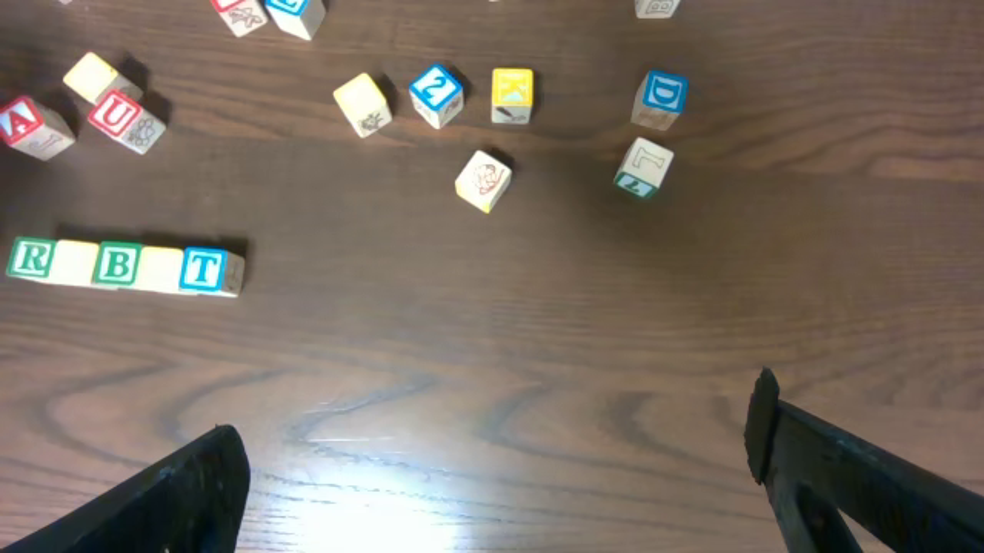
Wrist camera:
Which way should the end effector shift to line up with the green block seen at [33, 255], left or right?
left
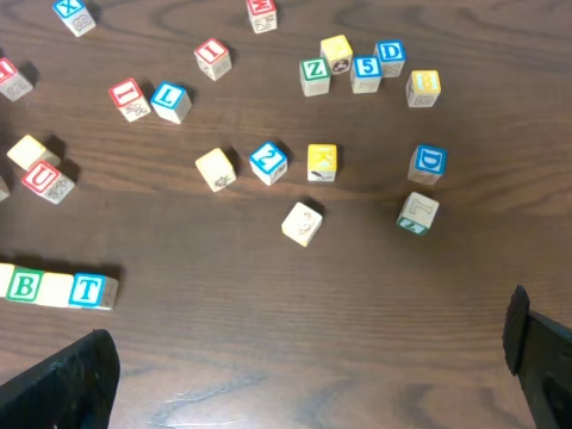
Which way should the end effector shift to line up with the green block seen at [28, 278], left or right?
left
